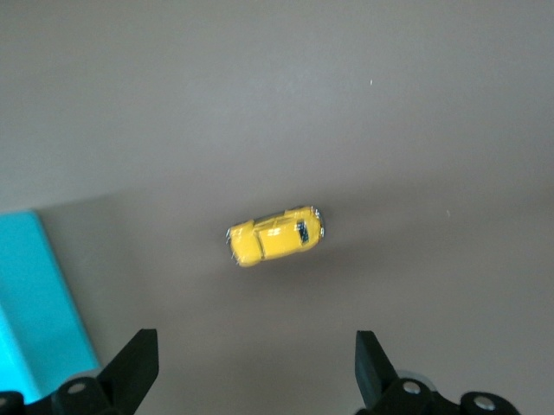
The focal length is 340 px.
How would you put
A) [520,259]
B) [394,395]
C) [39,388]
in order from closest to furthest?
[394,395] < [39,388] < [520,259]

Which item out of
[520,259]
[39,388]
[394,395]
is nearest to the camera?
[394,395]

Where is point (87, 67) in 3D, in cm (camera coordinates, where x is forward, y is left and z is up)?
(36.8, 21.2, 15.9)

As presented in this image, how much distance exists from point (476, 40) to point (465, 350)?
362 millimetres

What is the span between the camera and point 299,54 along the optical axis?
14.08 inches

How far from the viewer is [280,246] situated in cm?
36.8

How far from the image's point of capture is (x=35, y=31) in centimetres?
36.3

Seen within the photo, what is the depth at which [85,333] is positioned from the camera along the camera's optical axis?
43.1 centimetres

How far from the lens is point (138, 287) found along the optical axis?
41.7 centimetres

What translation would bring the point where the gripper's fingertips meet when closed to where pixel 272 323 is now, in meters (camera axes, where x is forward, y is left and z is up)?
(0.255, -0.001, -0.079)

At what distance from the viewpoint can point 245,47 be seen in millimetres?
358

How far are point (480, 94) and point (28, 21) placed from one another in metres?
0.495

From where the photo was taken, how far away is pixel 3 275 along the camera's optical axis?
341mm

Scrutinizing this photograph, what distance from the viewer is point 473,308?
0.406 m

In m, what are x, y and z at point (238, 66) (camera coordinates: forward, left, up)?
(0.362, 0.045, 0.158)

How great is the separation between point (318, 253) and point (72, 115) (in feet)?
1.065

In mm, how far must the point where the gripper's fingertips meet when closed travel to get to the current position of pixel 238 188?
244

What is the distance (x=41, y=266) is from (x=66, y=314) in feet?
0.216

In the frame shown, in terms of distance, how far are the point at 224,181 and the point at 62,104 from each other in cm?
20.2

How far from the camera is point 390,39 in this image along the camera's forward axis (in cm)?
35.2

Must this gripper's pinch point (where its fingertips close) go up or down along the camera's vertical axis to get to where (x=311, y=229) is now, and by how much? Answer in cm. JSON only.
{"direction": "up", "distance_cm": 4.2}

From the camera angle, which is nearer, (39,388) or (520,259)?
(39,388)

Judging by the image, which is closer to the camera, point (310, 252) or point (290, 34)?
point (290, 34)

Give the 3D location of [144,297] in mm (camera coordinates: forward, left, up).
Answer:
(419, 170, -109)

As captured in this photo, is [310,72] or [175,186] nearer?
[310,72]

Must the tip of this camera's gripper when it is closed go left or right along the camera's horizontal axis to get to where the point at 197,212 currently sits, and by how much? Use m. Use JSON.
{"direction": "left", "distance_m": 0.086}

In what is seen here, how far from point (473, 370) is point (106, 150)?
52.2 cm
